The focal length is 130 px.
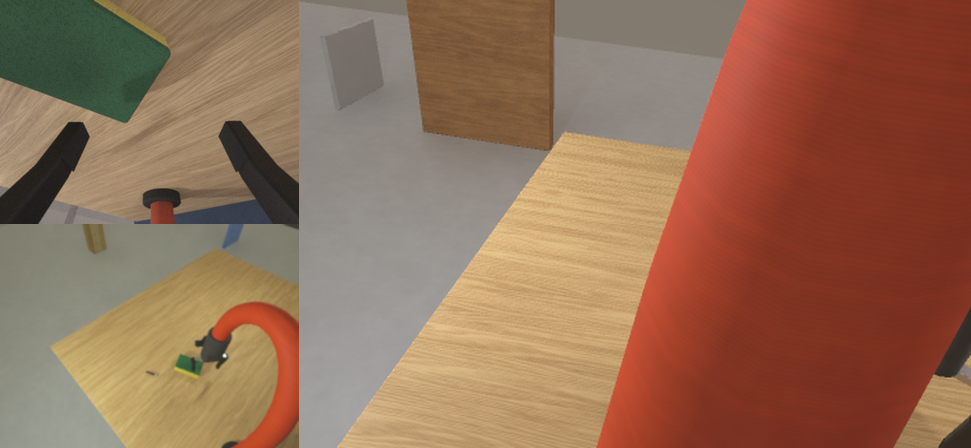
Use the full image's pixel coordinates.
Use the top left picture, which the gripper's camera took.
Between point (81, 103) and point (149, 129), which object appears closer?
point (81, 103)

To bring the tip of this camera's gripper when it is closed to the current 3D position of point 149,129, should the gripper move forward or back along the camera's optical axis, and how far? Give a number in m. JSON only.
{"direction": "forward", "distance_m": 0.081}

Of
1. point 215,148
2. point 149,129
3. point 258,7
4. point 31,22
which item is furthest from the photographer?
point 215,148

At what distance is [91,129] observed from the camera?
0.170 meters

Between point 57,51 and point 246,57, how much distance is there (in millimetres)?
139

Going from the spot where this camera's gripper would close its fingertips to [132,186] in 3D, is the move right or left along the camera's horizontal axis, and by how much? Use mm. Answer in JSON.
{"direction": "left", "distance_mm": 40}

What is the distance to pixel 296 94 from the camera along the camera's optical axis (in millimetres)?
137

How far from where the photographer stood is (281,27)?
9.9 cm

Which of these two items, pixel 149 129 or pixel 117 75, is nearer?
pixel 117 75

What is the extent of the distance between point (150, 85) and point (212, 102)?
85mm

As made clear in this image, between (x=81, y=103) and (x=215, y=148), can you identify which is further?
(x=215, y=148)

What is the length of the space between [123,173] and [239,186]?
0.834 feet

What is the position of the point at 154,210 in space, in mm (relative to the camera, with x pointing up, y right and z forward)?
(-212, 12, 288)

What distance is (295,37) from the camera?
103mm

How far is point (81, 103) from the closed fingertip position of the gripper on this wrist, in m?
0.057

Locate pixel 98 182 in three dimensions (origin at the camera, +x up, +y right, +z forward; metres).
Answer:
(-0.149, -0.107, 0.279)

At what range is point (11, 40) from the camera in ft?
0.238

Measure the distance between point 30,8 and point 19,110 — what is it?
0.133 m

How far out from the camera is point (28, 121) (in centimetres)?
16.1

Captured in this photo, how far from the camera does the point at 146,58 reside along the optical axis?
79 millimetres

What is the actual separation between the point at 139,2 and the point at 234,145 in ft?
0.353

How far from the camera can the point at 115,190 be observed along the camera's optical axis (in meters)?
0.307

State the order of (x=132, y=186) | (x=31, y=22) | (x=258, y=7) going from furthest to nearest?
(x=132, y=186), (x=258, y=7), (x=31, y=22)

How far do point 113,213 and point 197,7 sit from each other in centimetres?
55.1

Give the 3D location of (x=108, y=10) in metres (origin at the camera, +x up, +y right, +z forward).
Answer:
(0.050, -0.020, 0.066)

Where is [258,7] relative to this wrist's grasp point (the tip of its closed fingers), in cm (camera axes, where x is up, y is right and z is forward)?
(8.3, 7.2, 0.1)

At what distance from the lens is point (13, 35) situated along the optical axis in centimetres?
7.1
